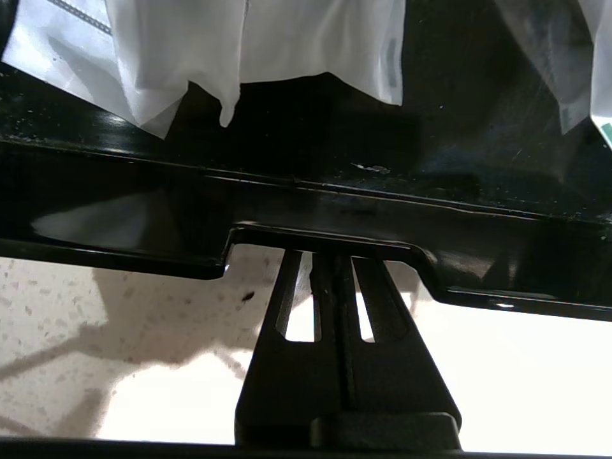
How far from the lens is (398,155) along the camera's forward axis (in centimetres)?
12.9

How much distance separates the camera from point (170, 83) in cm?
11.0

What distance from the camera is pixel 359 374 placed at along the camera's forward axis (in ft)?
0.253

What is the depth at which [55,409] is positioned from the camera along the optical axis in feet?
0.571

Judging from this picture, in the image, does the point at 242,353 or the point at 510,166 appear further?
the point at 242,353

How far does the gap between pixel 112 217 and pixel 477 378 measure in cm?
16.7

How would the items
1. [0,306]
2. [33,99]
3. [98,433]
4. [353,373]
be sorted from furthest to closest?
1. [98,433]
2. [0,306]
3. [33,99]
4. [353,373]

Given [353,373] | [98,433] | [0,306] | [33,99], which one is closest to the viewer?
[353,373]

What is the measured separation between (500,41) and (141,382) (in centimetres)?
17.8

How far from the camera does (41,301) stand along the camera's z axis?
0.147 m

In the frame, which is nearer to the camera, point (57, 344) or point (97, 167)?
point (97, 167)

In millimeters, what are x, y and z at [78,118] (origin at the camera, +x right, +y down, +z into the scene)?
(-68, -33, 120)

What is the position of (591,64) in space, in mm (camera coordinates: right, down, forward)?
(80, -46, 118)

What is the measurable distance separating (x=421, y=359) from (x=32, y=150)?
0.405 feet

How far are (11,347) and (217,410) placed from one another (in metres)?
0.087

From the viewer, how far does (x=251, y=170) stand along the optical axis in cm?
12.9

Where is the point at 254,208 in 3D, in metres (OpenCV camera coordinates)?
(-0.015, -0.006, 0.116)

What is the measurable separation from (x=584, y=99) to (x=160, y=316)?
0.158 metres

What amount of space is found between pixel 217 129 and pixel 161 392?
118 millimetres

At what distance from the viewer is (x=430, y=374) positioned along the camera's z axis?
0.079 meters

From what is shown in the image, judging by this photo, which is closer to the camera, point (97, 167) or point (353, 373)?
point (353, 373)

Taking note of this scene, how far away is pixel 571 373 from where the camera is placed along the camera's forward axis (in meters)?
0.191

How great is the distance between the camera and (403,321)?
0.294 ft
